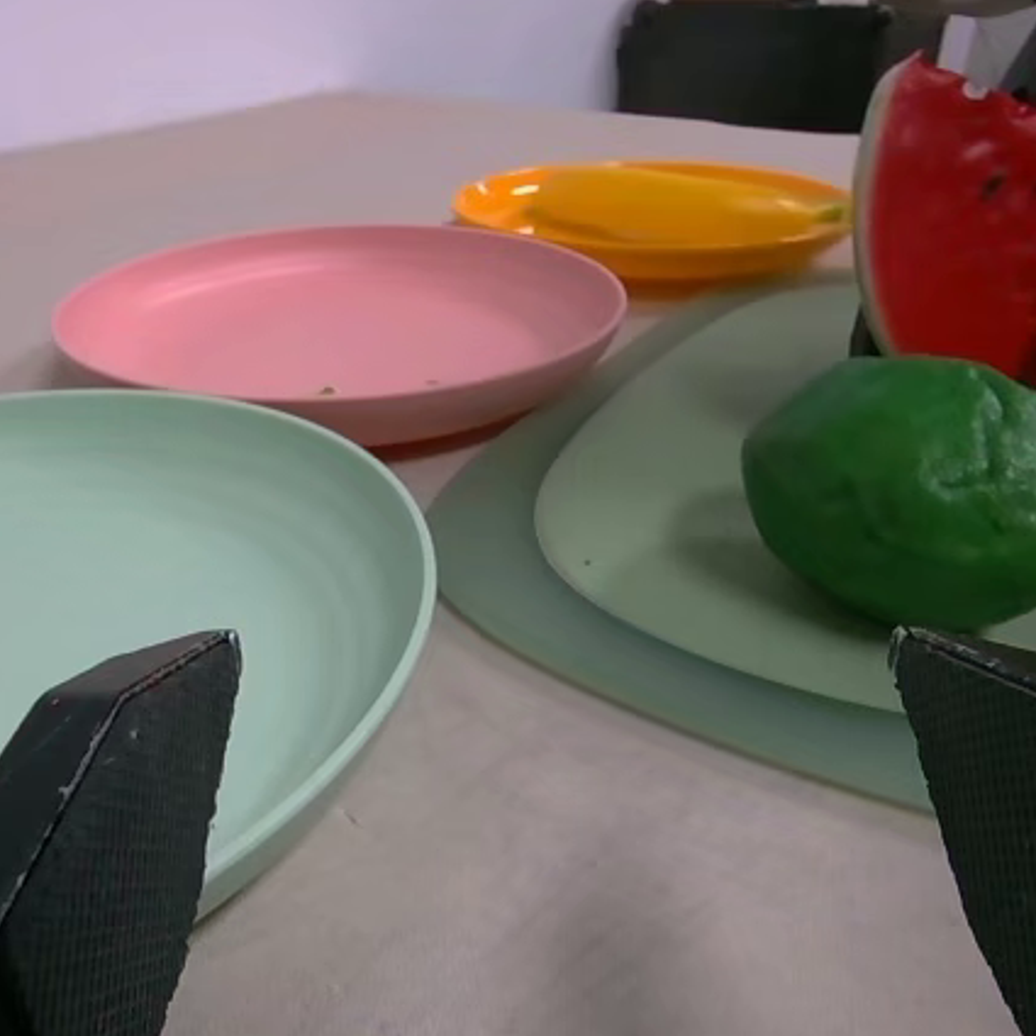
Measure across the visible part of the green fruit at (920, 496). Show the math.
True span ≈ 4.9 cm
Opposite edges: (863, 612), (986, 366)
Span in the image = sqrt((986 - 863)^2 + (612 - 366)^2) = 275 px
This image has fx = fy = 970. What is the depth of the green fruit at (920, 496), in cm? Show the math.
Distance = focal length * true span / span in the image = 970 * 4.9 / 275 = 17.3 cm
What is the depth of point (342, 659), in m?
0.18
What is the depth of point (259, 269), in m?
0.39
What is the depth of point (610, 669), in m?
0.18
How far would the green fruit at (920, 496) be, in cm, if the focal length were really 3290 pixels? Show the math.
Distance = focal length * true span / span in the image = 3290 * 4.9 / 275 = 58.6 cm
